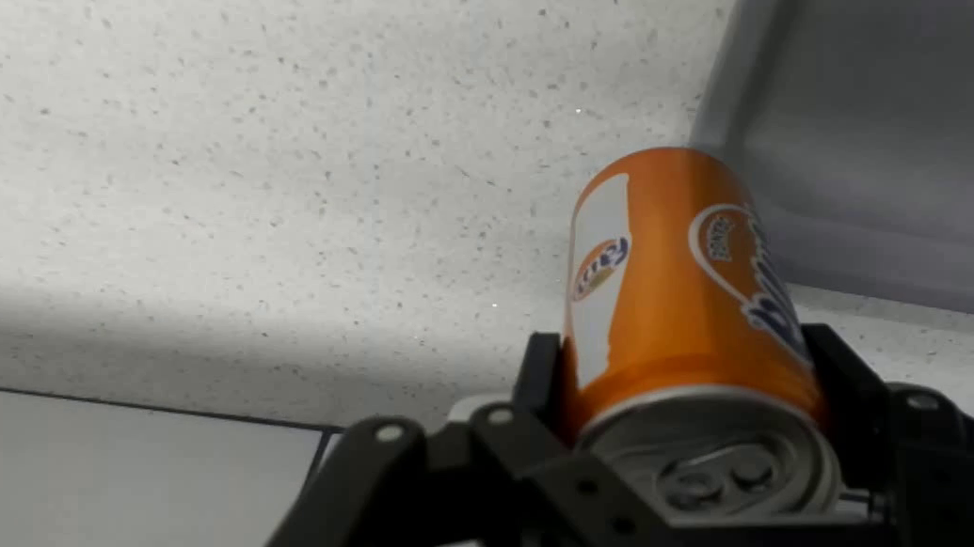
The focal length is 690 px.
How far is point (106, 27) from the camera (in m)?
0.229
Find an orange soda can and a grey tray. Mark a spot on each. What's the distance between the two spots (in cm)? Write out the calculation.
Orange soda can: at (693, 401), depth ≈ 13.0 cm
Grey tray: at (923, 117), depth ≈ 22.7 cm
Gap in the image plane ≈ 12.4 cm
Depth gap = 22.7 - 13.0 = 9.7 cm
Distance = sqrt(gap in the image plane^2 + depth gap^2) = sqrt(12.4^2 + 9.7^2) = 15.7 cm
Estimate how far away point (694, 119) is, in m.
0.237
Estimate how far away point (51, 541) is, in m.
0.318
